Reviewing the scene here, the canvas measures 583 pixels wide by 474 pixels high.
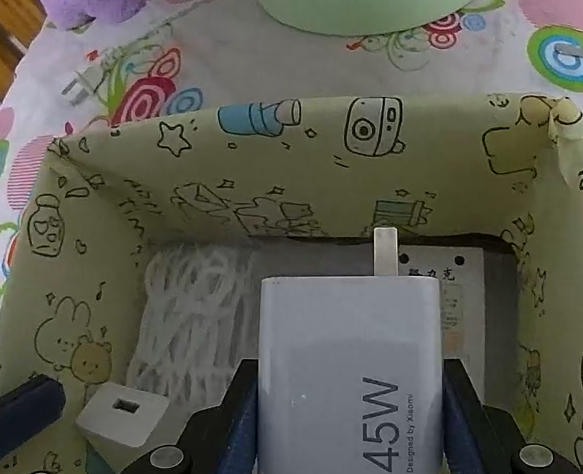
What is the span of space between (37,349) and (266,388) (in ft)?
0.344

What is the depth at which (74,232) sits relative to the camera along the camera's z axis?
0.172 meters

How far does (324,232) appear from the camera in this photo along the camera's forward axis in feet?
0.622

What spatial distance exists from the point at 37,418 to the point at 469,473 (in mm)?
141

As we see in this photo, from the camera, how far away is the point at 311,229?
0.189 m

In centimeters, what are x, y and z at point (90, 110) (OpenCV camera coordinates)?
(-15.9, -9.8, 31.4)

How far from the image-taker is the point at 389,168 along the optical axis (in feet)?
0.458

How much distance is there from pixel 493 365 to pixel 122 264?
0.168 metres

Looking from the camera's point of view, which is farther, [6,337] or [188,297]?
[188,297]

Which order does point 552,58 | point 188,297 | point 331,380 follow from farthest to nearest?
1. point 552,58
2. point 188,297
3. point 331,380

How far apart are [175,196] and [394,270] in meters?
0.092

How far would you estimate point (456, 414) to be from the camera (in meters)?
0.089

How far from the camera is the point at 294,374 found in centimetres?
10.3

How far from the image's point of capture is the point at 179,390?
18.5 cm

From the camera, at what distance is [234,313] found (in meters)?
0.191

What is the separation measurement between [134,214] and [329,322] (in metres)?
0.132

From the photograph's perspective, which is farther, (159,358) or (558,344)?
(159,358)

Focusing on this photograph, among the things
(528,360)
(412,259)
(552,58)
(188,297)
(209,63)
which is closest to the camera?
(528,360)

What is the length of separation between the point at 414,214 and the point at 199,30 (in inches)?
9.53

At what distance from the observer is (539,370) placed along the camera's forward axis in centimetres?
11.9

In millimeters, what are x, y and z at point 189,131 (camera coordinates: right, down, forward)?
(-34, -35, 142)

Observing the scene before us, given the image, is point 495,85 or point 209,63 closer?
point 495,85

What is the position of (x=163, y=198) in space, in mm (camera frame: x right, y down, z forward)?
(-54, -16, 181)
